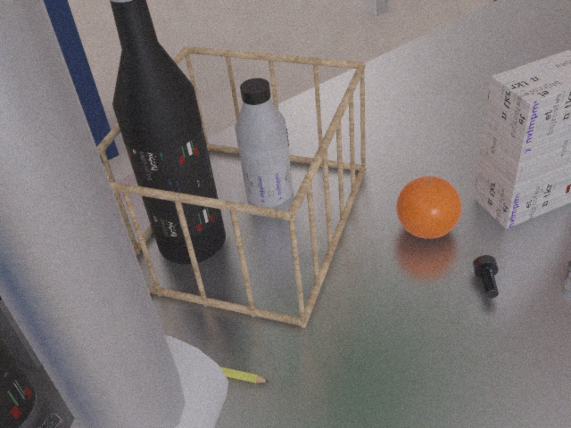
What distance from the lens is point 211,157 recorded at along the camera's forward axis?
82.8cm

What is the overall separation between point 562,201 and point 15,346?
0.573m

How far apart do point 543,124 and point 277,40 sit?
2.326 m

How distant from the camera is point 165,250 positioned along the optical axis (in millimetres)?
688

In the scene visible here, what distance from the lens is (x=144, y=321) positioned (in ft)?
1.025

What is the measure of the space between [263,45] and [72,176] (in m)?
2.647

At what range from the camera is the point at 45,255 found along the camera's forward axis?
25.1 cm

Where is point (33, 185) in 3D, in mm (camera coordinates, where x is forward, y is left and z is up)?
(231, 90, 10)

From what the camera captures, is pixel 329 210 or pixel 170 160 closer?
pixel 170 160

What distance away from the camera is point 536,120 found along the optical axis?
0.598 metres

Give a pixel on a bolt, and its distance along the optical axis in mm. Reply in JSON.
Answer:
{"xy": [487, 274], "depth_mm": 624}

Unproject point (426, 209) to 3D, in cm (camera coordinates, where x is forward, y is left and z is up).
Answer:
(64.7, -14.0, 0.5)

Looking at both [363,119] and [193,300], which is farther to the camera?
[363,119]

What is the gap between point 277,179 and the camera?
0.704 metres

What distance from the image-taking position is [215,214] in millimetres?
676

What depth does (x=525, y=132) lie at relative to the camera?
1.976 feet

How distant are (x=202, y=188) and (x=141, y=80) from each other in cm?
13.1

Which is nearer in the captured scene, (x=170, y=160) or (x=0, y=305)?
(x=0, y=305)
